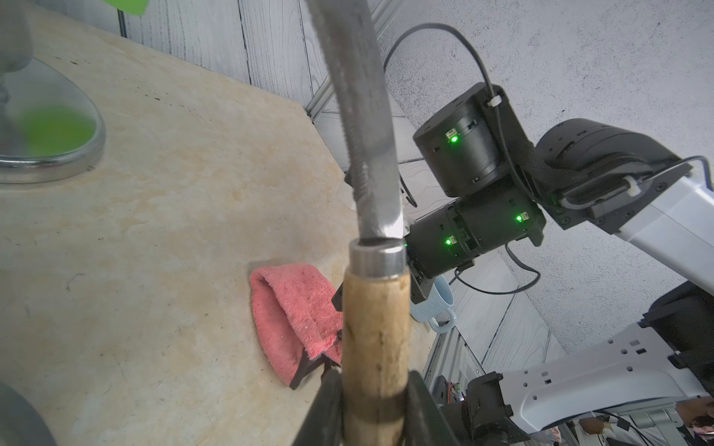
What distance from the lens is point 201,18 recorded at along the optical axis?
43.1 centimetres

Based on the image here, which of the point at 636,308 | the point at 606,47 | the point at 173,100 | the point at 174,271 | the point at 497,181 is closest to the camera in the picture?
the point at 497,181

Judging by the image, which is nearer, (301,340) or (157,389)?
(157,389)

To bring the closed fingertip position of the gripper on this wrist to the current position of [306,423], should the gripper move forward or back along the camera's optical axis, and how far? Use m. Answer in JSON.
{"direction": "back", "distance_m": 0.027}

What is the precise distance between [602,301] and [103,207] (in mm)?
859

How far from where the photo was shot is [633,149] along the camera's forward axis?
17.1 cm

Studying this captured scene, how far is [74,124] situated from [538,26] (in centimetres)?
74.8

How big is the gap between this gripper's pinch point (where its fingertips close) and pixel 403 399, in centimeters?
2.5

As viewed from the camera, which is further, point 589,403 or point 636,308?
point 636,308

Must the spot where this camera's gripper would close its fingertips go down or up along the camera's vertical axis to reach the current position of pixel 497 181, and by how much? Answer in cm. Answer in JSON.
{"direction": "up", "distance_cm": 9.2}

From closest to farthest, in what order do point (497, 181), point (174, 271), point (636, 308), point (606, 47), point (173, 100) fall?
point (497, 181), point (174, 271), point (173, 100), point (606, 47), point (636, 308)

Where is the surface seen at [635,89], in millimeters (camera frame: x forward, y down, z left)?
(458, -254, -497)

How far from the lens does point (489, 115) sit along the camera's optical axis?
0.599ft

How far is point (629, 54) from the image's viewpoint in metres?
0.453

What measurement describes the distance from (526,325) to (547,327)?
0.149 feet

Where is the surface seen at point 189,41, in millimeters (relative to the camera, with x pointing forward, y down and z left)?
(442, -323, 311)

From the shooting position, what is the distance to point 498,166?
7.57 inches

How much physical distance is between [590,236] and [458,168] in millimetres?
538

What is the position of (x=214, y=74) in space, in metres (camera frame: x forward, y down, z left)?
(0.479, -0.290, 0.290)

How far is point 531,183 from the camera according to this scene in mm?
193

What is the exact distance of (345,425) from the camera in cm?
7.5

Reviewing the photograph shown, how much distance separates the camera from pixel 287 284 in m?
0.312

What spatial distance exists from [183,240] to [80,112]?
152mm

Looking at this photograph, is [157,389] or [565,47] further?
[565,47]

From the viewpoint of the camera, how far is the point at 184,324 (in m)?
0.248

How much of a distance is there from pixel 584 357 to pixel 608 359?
1.07 inches

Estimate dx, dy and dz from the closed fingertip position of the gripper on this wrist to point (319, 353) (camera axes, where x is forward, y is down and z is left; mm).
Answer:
(197, 78, 53)
